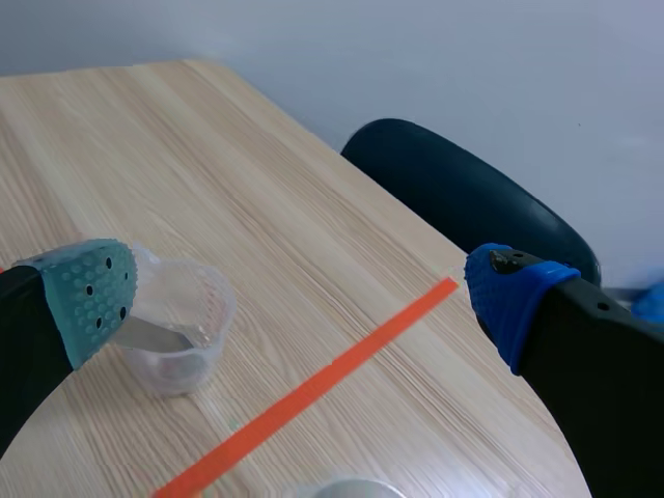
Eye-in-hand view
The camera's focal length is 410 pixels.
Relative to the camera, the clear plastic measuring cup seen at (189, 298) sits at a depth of 37.8 centimeters.
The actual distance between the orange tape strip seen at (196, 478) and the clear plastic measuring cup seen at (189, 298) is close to 15.1 centimeters.
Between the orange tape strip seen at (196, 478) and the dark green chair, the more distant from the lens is the dark green chair.
